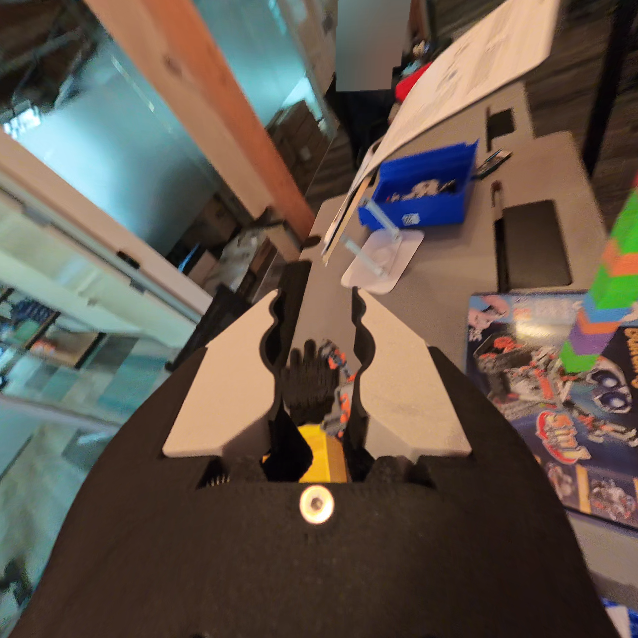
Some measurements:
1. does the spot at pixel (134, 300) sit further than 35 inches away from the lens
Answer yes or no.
Yes
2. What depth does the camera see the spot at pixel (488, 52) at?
328 millimetres
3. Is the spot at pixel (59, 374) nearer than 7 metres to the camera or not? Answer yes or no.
Yes
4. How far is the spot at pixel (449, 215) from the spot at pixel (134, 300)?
2312 millimetres
